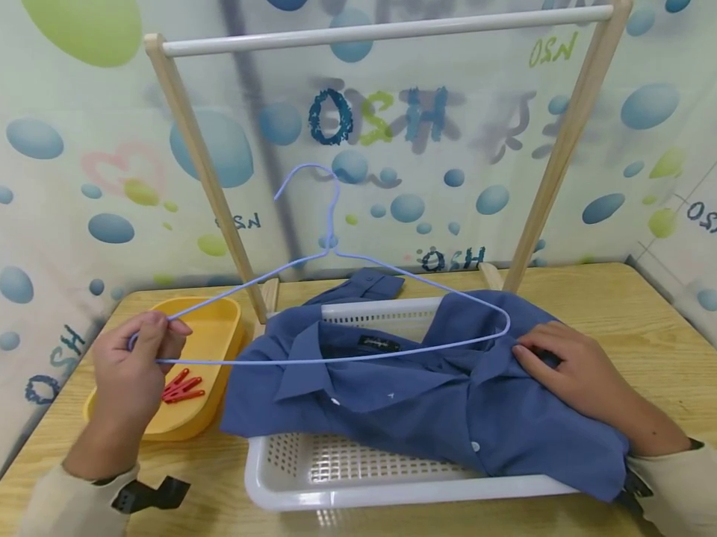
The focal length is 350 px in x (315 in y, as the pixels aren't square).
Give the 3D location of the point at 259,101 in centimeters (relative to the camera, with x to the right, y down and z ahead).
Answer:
(-13.0, -24.2, 46.1)

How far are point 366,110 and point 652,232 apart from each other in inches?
22.32

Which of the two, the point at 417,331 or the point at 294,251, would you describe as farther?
the point at 294,251

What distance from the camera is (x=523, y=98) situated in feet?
1.67

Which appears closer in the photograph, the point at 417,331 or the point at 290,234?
the point at 417,331

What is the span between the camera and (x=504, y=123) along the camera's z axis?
0.52 m

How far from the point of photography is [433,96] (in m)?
0.49

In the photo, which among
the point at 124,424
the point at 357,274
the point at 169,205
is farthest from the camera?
the point at 357,274

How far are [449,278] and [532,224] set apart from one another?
0.25 metres

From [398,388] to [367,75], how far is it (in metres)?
0.45

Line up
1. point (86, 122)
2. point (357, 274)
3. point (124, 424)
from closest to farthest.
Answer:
point (124, 424), point (86, 122), point (357, 274)

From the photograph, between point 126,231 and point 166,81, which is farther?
point 126,231

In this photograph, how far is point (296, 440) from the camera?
1.442ft

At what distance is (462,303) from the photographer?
19.57 inches

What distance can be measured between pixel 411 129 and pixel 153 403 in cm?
50.3

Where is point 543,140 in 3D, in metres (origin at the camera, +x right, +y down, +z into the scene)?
(0.287, -0.220, 0.554)

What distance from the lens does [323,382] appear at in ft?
1.31

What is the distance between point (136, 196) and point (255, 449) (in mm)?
473

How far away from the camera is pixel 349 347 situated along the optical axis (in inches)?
19.44

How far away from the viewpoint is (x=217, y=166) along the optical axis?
0.53 metres

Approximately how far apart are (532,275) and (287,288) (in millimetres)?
491

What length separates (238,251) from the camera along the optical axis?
1.618 ft

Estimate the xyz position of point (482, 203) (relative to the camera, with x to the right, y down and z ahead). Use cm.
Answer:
(21.7, -12.6, 62.5)
